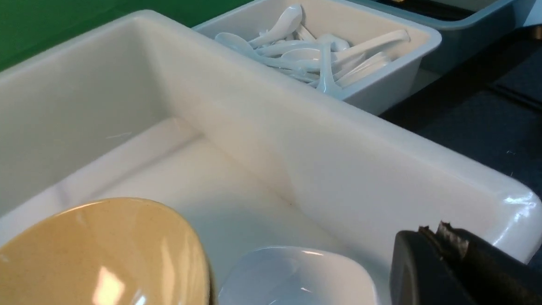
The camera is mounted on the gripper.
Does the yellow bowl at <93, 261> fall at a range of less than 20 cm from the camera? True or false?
false

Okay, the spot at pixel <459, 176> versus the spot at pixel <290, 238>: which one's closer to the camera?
spot at pixel <459, 176>

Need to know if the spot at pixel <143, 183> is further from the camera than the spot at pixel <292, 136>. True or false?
true

